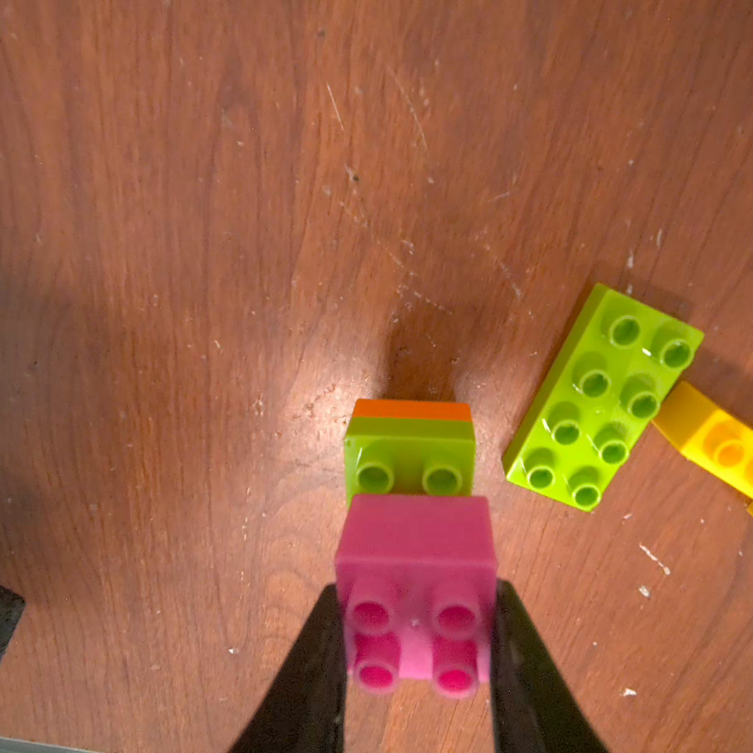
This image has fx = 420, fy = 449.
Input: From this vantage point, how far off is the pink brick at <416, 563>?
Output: The camera is 79 mm from the pink brick at <416, 563>.
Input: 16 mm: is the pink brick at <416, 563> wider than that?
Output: yes
